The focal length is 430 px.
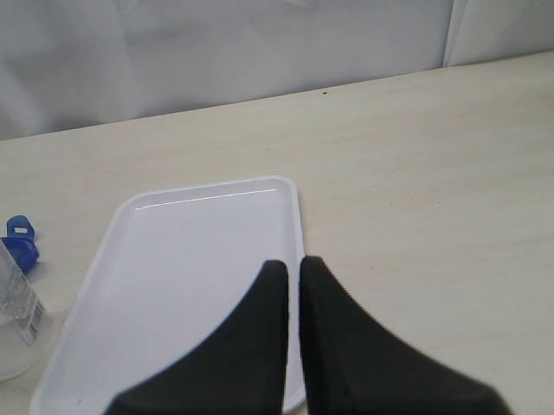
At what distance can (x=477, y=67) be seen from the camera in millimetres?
641

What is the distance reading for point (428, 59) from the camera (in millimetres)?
642

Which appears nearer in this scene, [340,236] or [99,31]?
[340,236]

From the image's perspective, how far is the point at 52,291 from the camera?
0.383 meters

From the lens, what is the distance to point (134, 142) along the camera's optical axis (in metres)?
0.604

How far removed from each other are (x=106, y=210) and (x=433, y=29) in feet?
1.641

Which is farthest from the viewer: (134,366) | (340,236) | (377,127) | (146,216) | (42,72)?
(42,72)

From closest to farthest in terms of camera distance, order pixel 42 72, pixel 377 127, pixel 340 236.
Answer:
pixel 340 236
pixel 377 127
pixel 42 72

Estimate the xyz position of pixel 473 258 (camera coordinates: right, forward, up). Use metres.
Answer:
(0.156, 0.340, -0.053)

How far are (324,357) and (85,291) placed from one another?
347 millimetres

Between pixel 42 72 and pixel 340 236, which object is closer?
pixel 340 236

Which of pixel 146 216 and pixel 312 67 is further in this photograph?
pixel 312 67

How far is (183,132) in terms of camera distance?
0.607m

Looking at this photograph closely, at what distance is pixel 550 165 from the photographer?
1.397 ft

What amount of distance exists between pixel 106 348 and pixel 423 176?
32.8 centimetres

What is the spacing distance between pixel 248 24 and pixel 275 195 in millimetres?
279

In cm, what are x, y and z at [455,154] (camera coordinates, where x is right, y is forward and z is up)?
(19.3, 46.2, 4.0)

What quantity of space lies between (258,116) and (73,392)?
419 mm

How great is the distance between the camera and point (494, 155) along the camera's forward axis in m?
0.452

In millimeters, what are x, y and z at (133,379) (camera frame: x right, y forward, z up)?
(-99, 299, -131)

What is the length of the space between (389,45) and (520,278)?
41.4cm

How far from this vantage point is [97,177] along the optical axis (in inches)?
21.15

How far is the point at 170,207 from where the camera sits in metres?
0.463
